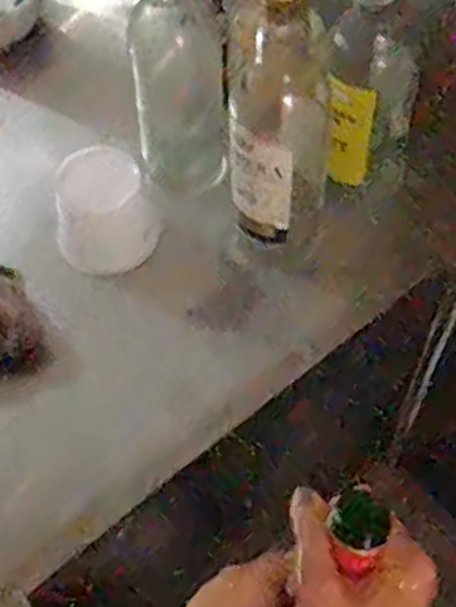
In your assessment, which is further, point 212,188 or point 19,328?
point 212,188

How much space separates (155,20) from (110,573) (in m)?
0.482

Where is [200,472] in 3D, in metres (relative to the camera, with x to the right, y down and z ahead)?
(-0.021, 0.131, 0.604)

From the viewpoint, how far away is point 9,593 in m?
0.546

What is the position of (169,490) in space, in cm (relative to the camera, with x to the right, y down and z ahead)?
(-4.5, 14.3, 59.5)

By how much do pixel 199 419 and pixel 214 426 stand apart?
0.013 metres

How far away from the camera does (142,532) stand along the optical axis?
582 mm

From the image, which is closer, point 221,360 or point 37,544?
point 37,544

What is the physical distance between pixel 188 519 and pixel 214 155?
0.358 m

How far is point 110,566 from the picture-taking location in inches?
22.47

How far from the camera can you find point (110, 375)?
25.43 inches

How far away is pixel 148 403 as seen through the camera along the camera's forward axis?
0.627m

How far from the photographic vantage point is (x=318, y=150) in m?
0.661

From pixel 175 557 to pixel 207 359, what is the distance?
0.157 meters

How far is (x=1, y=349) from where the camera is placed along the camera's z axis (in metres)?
0.650

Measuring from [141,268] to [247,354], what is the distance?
0.442 feet

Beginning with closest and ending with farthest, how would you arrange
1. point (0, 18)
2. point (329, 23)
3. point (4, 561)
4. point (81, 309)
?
1. point (4, 561)
2. point (329, 23)
3. point (81, 309)
4. point (0, 18)

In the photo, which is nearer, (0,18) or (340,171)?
(340,171)

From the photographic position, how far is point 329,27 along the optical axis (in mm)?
618

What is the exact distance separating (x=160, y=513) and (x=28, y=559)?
10.2 centimetres

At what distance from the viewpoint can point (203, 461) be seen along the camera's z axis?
1.990ft

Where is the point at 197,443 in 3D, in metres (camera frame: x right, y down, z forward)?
(-0.025, 0.110, 0.608)

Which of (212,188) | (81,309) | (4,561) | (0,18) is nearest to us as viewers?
(4,561)
